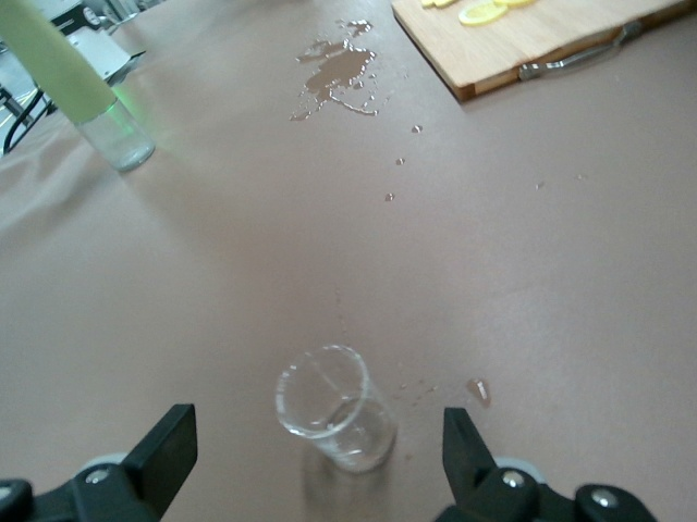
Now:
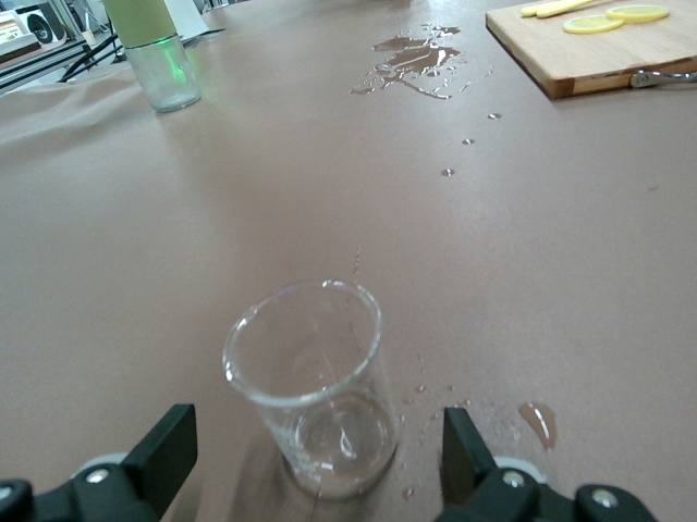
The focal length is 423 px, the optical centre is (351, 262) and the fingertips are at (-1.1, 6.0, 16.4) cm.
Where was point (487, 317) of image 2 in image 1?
[438, 322]
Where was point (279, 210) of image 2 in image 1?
[264, 259]
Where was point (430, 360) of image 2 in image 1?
[405, 364]
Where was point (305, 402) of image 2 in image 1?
[337, 431]
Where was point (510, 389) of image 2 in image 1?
[460, 373]
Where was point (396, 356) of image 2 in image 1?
[382, 366]
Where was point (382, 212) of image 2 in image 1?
[347, 246]
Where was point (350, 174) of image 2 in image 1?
[312, 213]
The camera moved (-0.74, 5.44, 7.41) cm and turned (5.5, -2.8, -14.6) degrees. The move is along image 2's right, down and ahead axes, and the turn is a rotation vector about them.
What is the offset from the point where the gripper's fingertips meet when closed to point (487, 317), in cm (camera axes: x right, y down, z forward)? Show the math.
Match in image 1: (438, 322)
Lens distortion: small
Without the rotation = (438, 322) rotated by (-5.5, 2.8, 14.6) degrees = (438, 388)
Parallax in y = 388 - 317 = 71 px
Pixels from centre = 388 - 262 = 126 px
Depth = (focal length * move down - pixels from centre * move ahead) / parallax = (423 * 5.44 - 126 * 7.41) / 71 = (2301.12 - 933.66) / 71 = 1367.46 / 71 = 19.3 cm
Right of the camera = (x - centre x) * depth / focal length = (487 - 351) * 19.3 / 423 = 6.2 cm
Down from the camera = (y - centre y) * depth / focal length = (317 - 262) * 19.3 / 423 = 2.5 cm
Offset = (right, down, depth) - fingertips = (6.2, 2.5, 19.3) - (-1.1, 6.0, 16.4) = (7.3, -3.5, 2.9) cm
Between the fingers? no
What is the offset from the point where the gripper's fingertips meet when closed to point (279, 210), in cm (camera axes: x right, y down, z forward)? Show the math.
Match in image 1: (264, 259)
Lens distortion: small
Without the rotation = (264, 259) rotated by (-5.5, 2.8, 14.6) degrees = (283, 280)
Parallax in y = 280 - 210 = 70 px
Pixels from centre = 280 - 262 = 18 px
Depth = (focal length * move down - pixels from centre * move ahead) / parallax = (423 * 5.44 - 18 * 7.41) / 70 = (2301.12 - 133.38) / 70 = 2167.74 / 70 = 31.0 cm
Right of the camera = (x - centre x) * depth / focal length = (279 - 351) * 31.0 / 423 = -5.3 cm
Down from the camera = (y - centre y) * depth / focal length = (210 - 262) * 31.0 / 423 = -3.8 cm
Offset = (right, down, depth) - fingertips = (-5.3, -3.8, 31.0) - (-1.1, 6.0, 16.4) = (-4.2, -9.8, 14.6) cm
Between the fingers? no
